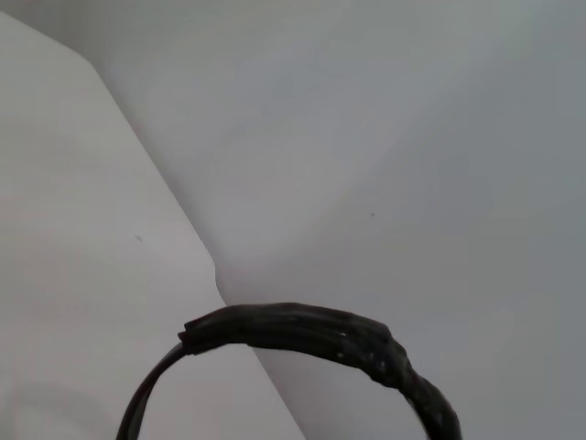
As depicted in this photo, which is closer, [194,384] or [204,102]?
[194,384]

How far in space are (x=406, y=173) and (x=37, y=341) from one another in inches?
12.37

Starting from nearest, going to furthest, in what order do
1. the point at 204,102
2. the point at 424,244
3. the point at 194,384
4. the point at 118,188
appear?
1. the point at 194,384
2. the point at 424,244
3. the point at 118,188
4. the point at 204,102

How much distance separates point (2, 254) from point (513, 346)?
0.349 metres

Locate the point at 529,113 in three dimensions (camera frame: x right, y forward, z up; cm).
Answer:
(17.9, 43.6, 8.4)

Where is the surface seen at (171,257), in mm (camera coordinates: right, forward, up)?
(-116, 503, -32)

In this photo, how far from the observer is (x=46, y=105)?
55.6cm

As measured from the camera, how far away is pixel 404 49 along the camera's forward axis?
515 millimetres

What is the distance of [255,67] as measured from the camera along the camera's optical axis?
2.014ft

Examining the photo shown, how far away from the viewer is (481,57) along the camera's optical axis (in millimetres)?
470

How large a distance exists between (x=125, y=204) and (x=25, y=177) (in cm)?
10.1

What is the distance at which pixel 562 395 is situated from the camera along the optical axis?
0.380 metres

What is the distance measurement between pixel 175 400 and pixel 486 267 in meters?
0.246

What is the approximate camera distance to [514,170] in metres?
0.432

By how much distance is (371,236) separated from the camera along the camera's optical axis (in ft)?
1.598

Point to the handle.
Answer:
(311,334)

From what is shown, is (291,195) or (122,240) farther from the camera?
(291,195)

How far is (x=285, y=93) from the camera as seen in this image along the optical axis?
0.582 m
